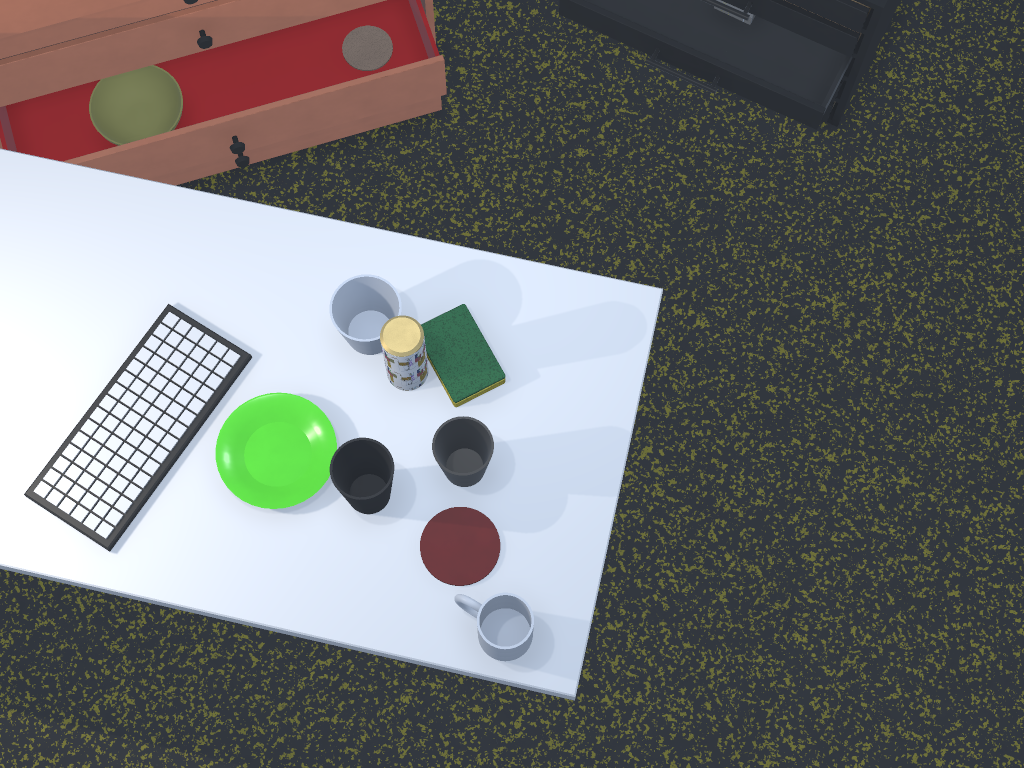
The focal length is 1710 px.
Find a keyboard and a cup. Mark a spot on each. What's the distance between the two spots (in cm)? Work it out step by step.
Keyboard: pixel (138, 427), depth: about 213.0 cm
Cup: pixel (363, 474), depth: about 212.2 cm
Difference in the image plane: about 28.7 cm
Depth difference = 213.0 - 212.2 = 0.8 cm
Total distance = sqrt(difference in the image plane^2 + depth difference^2) = sqrt(28.7^2 + 0.8^2) = 28.7 cm
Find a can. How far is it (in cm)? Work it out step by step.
Pixel: (404, 352)
Edges: (383, 356), (425, 350)
Size in the image = sqrt((425 - 383)^2 + (356 - 350)^2) = 42 px
Physical size: about 5.0 cm
Depth = focal length * physical size / size in the image = 1710 * 5.0 / 42 = 203.6 cm
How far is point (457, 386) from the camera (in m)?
2.14
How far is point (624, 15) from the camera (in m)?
3.18
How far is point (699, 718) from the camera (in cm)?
293.5
